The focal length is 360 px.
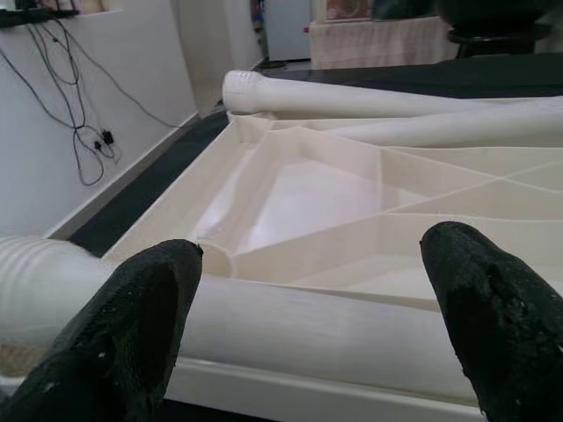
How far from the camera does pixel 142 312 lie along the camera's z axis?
0.223 ft

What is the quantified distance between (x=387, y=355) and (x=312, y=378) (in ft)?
0.101

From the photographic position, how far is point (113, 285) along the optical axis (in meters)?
0.070

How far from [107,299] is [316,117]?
362 mm

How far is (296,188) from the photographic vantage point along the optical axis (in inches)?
12.80

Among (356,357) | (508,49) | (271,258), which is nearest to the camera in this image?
(356,357)

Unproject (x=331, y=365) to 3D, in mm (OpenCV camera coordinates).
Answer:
(20, 60, 141)

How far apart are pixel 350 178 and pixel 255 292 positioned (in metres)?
0.192

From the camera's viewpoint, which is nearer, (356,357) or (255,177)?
(356,357)

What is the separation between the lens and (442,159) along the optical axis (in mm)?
315

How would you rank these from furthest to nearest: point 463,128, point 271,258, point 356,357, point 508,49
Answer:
point 508,49
point 463,128
point 271,258
point 356,357

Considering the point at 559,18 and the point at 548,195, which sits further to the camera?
the point at 559,18

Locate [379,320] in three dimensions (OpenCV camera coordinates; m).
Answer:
(0.040, 0.043, 0.142)

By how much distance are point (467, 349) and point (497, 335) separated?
0.012 meters

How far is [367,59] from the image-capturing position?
1.369 meters

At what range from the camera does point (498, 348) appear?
0.067m

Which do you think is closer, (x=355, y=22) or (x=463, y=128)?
(x=463, y=128)

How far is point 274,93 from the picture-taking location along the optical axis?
399 millimetres

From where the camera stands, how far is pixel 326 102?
388 mm

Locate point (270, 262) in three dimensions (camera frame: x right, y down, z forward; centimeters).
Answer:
(-0.6, 3.0, 21.9)

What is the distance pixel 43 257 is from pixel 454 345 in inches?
6.84

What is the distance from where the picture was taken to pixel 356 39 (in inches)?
52.38
